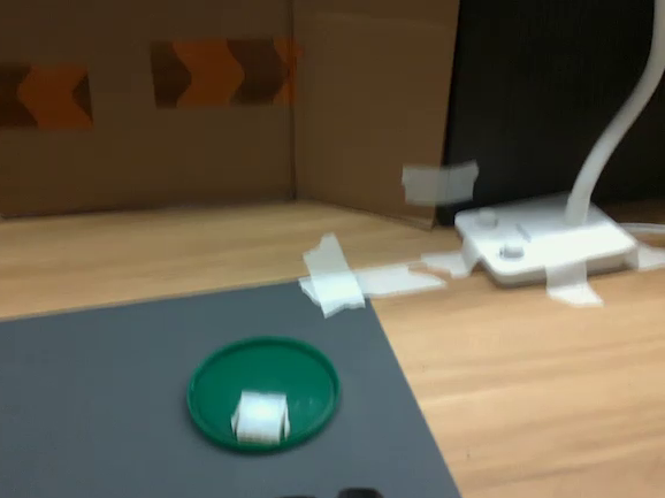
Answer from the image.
### Confirm or deny: the lid at 275,365 is wider than 4.3 cm. Reply YES or NO.
YES

### Can you estimate how wide the terminal at 260,415 actually is? Reply in plain English.
Maybe 3.1 cm.

### How far are the terminal at 260,415 and the lid at 275,365 from each other? Reply in plain English.
approx 4.9 cm

